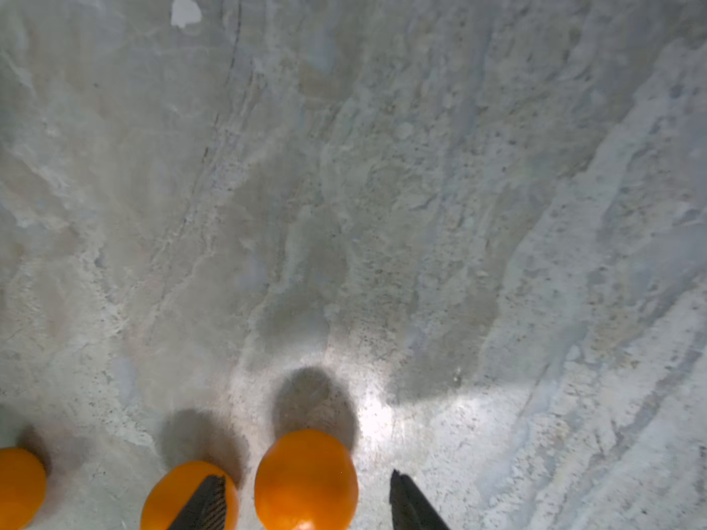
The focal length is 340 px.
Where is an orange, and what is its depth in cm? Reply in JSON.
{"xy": [306, 486], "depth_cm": 9.7}
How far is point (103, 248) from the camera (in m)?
0.114
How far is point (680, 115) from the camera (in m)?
0.080
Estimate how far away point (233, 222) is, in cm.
10.5
